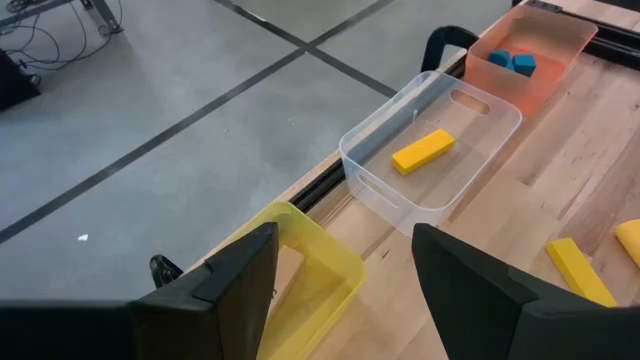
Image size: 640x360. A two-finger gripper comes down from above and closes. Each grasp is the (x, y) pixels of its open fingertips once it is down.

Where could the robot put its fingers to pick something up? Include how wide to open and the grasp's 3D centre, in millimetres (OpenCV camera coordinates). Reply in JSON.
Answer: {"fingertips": [[555, 236], [608, 312]], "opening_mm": 85, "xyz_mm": [276, 95, 343]}

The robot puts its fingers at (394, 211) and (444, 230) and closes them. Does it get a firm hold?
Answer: No

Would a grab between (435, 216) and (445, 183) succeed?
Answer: No

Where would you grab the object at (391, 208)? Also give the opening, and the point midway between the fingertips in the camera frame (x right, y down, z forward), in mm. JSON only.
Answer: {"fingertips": [[380, 225], [395, 184]], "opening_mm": 58, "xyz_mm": [73, 23, 362]}

